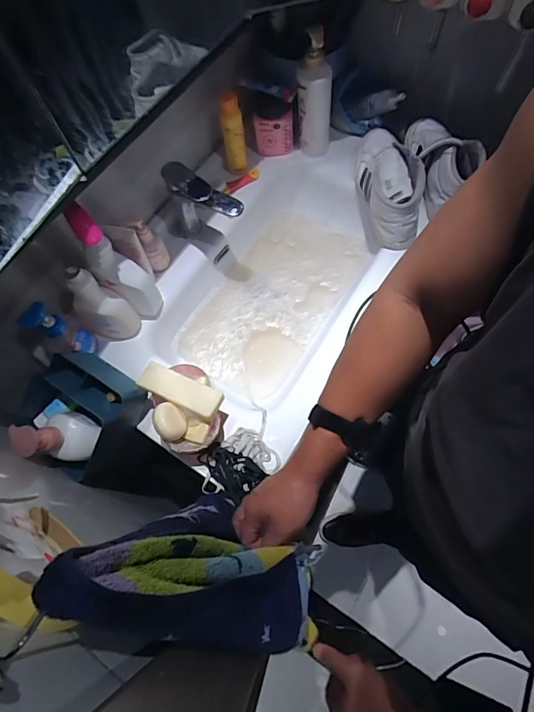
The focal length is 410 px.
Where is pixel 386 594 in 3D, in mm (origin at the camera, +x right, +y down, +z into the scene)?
(381, 764, 1308)

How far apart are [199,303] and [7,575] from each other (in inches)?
29.16

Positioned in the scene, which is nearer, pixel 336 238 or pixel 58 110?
pixel 58 110

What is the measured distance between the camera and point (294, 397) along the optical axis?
0.750 m

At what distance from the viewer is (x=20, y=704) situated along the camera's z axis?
18.9 centimetres

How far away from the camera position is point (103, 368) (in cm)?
70.9

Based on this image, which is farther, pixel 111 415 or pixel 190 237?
pixel 190 237

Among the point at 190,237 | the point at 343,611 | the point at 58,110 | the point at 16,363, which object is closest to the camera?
the point at 58,110

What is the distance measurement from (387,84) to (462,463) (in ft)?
2.881

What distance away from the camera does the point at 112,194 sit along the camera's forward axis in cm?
87.7

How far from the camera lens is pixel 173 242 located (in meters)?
0.905

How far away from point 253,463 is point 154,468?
882 millimetres

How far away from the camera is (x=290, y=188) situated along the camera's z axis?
971 millimetres

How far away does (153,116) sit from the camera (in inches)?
23.00

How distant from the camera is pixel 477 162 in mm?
751

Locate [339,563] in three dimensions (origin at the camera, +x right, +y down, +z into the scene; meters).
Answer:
(0.238, 0.678, 1.339)

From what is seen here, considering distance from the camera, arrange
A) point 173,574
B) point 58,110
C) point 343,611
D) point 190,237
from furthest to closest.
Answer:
point 343,611 > point 190,237 > point 58,110 > point 173,574

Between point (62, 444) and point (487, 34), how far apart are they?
0.982 m

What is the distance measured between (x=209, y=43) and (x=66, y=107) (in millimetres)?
743

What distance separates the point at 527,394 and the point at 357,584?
4.119 ft

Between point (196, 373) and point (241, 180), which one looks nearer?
point (196, 373)

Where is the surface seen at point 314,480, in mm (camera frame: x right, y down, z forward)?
(55, 145, 475)

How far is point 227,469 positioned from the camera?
666 millimetres
